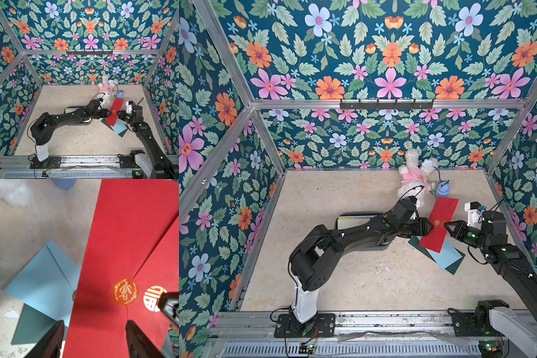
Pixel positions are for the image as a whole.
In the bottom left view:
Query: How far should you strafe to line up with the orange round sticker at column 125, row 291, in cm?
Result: 3.3 to the right
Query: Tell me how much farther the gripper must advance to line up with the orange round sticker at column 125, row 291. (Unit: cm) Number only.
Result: 2.9
